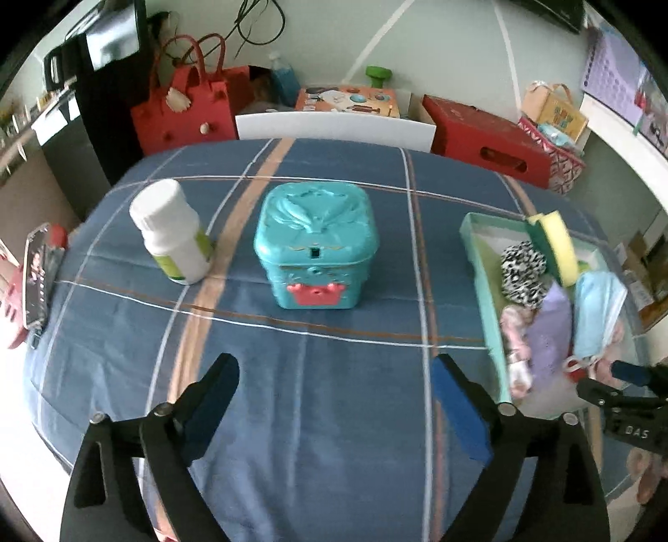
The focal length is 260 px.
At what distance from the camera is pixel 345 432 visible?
0.557ft

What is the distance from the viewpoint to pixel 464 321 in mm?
224

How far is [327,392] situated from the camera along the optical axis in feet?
0.61

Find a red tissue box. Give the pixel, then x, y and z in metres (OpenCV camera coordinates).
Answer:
[484,146], at (0.378, -0.351, 0.488)

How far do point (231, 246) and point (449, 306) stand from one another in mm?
234

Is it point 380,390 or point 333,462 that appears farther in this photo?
point 380,390

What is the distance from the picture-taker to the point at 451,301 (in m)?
0.23

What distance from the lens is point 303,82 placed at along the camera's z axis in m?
0.62

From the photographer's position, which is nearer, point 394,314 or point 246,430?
point 246,430

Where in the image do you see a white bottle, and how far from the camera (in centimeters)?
(171, 233), 19.0 centimeters

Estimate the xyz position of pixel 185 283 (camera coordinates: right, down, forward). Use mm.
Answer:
(-151, -4, 233)

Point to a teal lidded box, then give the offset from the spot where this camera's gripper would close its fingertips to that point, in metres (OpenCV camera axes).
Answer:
(315, 246), offset (-0.011, -0.061, 0.032)

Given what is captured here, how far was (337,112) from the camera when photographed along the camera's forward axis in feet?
1.47

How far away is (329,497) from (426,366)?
0.13 meters

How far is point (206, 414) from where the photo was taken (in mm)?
68

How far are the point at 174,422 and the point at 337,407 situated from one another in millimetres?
143

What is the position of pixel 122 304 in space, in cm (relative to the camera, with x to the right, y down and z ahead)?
(-23.6, 2.0, 21.6)

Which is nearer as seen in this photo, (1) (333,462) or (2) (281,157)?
(1) (333,462)

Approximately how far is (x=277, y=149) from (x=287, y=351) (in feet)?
1.10

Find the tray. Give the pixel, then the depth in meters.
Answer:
(476, 250), 0.256 meters

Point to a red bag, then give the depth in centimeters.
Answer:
(183, 111), 44.5 centimeters

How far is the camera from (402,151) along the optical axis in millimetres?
397
